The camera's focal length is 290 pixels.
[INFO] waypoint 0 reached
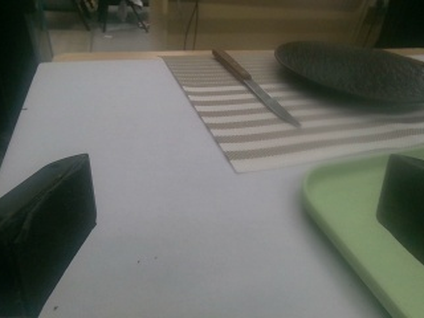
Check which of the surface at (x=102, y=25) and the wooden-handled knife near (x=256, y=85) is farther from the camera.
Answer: surface at (x=102, y=25)
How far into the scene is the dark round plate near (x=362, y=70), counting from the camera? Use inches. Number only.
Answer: 16.1
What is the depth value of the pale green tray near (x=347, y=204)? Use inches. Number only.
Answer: 7.6
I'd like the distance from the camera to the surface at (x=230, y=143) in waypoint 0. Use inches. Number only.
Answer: 9.4
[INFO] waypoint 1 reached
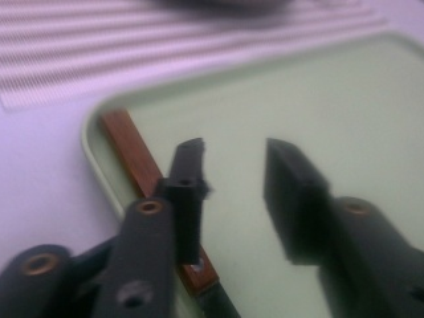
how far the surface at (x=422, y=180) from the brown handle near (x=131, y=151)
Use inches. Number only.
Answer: 7.6
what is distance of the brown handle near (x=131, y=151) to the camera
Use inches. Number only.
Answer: 5.3
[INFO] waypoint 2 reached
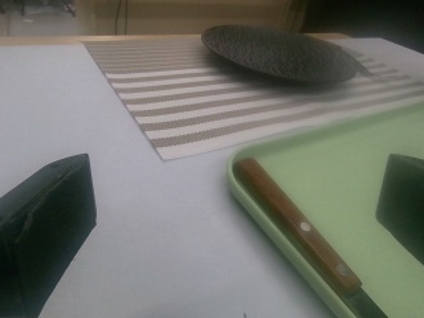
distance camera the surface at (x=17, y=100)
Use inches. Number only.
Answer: 9.1
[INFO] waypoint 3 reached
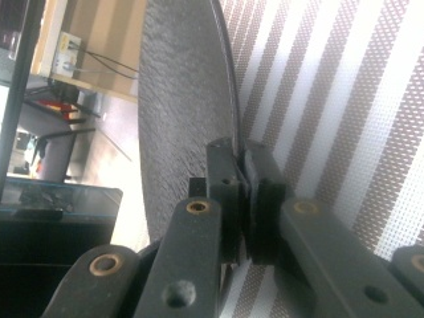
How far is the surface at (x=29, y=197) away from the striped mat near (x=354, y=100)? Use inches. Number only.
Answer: 61.8
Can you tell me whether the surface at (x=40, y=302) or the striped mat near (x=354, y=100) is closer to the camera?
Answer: striped mat near (x=354, y=100)
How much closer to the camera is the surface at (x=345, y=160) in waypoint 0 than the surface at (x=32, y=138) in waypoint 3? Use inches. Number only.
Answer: 111.1
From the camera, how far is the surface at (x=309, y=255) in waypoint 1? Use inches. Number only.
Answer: 3.2
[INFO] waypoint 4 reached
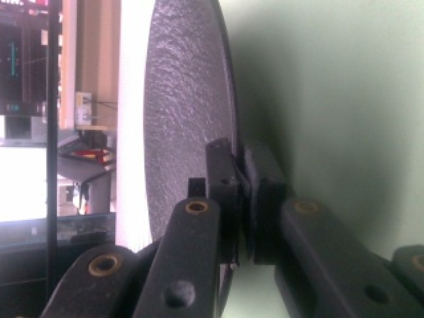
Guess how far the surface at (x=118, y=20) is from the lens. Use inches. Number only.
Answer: 60.9
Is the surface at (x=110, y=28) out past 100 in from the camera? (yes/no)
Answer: No.
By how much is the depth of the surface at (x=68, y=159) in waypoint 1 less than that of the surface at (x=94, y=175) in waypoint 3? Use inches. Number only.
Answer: 103.6
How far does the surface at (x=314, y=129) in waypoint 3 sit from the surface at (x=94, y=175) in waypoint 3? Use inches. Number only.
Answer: 113.8
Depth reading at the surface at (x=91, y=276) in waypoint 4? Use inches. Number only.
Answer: 2.2
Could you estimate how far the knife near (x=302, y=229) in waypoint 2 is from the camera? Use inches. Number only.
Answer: 6.2
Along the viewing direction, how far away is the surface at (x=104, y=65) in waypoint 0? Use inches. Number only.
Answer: 13.7
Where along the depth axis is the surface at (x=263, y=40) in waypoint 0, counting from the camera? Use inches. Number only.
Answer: 64.1
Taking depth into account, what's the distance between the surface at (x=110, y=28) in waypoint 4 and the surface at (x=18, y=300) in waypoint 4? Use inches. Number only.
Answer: 53.8
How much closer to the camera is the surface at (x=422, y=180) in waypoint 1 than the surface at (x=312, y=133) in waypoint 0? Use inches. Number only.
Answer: 2.7
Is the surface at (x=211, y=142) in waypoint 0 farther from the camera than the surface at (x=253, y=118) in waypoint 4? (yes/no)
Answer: Yes.
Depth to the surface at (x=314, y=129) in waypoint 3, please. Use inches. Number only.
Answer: 5.7
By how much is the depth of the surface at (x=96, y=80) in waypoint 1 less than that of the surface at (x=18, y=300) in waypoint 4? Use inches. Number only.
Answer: 38.2
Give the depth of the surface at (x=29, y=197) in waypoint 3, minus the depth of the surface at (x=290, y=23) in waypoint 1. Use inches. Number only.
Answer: 41.6
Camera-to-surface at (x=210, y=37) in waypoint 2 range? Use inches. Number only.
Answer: 15.3
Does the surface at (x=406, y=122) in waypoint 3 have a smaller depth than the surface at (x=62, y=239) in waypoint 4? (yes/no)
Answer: Yes.
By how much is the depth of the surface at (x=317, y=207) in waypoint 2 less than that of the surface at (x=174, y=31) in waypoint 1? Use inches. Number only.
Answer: 1.9
